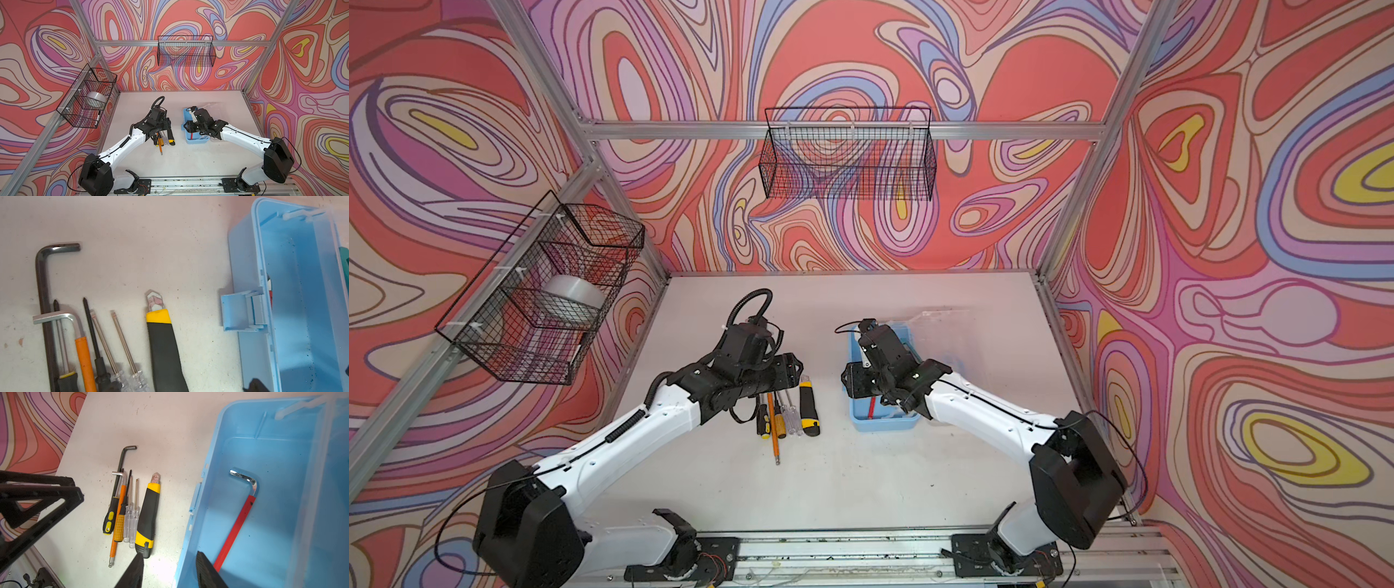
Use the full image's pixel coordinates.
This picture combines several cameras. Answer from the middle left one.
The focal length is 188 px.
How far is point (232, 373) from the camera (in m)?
0.265
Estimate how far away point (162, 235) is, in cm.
26.5
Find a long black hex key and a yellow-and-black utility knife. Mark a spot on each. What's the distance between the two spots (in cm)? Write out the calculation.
Long black hex key: at (42, 295), depth ≈ 20.0 cm
Yellow-and-black utility knife: at (169, 370), depth ≈ 22.2 cm
Offset across the image ≈ 15.8 cm
Depth offset = 22.2 - 20.0 = 2.2 cm
Total distance = sqrt(offset across the image^2 + depth offset^2) = sqrt(15.8^2 + 2.2^2) = 16.0 cm
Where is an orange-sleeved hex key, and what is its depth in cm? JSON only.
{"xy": [84, 356], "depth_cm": 20.2}
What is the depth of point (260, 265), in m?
0.223
